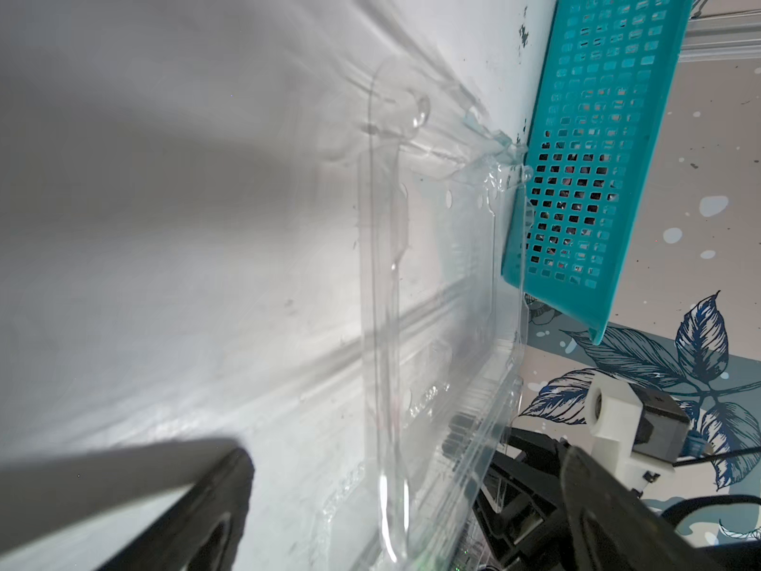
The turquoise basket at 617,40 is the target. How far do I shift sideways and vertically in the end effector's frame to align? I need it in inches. right by 7.3 inches, up by 5.3 inches
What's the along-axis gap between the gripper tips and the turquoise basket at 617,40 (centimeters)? about 27.5 centimeters
